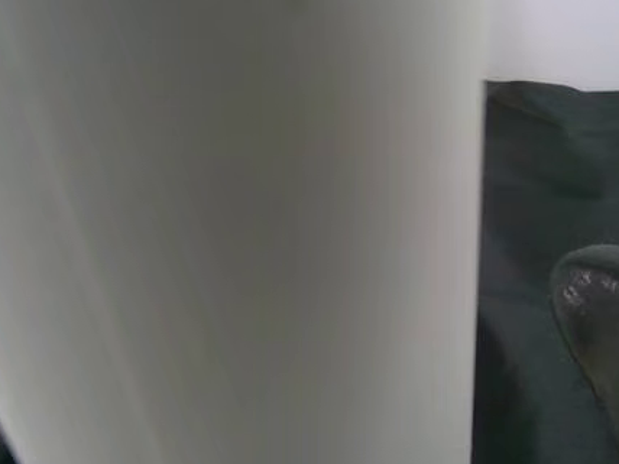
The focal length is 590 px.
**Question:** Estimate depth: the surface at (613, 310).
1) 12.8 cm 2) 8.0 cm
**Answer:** 2) 8.0 cm

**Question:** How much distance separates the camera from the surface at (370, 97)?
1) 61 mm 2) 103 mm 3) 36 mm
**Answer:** 1) 61 mm

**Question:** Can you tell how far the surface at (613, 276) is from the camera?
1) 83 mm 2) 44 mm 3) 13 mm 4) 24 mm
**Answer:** 1) 83 mm

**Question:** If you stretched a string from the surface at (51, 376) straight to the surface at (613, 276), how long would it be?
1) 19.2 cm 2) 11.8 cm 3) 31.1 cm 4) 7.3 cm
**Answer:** 4) 7.3 cm

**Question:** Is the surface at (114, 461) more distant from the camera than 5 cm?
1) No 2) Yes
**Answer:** 2) Yes

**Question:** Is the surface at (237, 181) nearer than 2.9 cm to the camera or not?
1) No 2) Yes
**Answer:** 1) No

